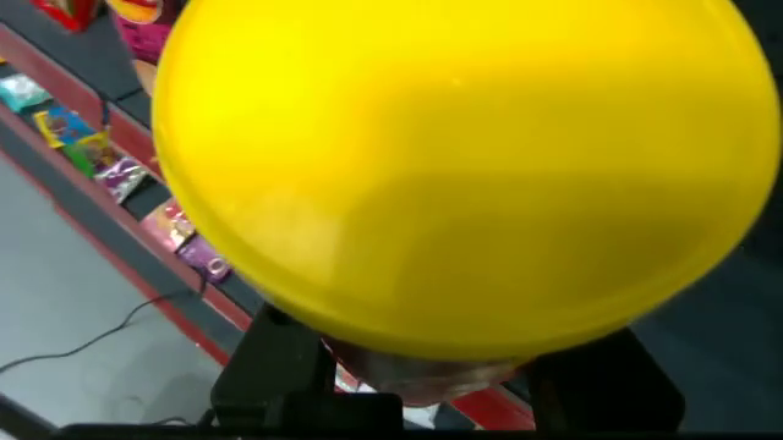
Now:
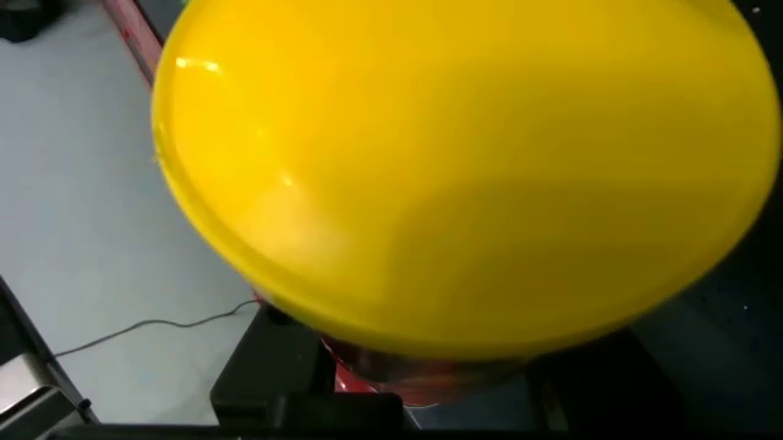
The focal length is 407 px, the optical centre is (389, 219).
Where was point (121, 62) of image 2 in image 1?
out of view
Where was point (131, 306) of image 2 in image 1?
out of view
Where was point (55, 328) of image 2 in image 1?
out of view
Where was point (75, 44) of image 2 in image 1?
out of view
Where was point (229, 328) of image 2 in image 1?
[124, 340]
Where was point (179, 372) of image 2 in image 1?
[72, 403]
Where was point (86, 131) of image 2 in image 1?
out of view
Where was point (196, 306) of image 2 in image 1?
[76, 329]
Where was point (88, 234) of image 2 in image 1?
out of view
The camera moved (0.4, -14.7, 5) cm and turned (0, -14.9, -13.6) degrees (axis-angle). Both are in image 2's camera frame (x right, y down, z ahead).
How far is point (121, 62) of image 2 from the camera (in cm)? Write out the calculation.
In image 1: out of view, so can't triangulate
Depth by eye ≈ 158.7 cm
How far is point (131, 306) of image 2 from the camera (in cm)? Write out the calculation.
In image 1: out of view, so can't triangulate
Depth by eye ≈ 128.2 cm
